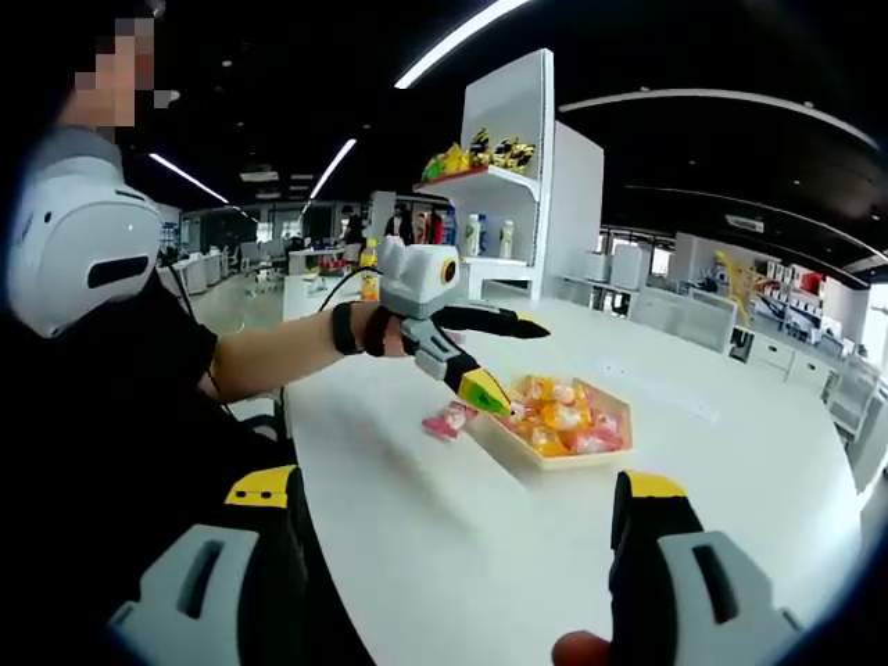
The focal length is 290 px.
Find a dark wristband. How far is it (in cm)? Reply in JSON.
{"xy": [340, 319], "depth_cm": 32.9}
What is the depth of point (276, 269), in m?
5.006
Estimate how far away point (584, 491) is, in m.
0.252
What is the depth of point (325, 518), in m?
0.201
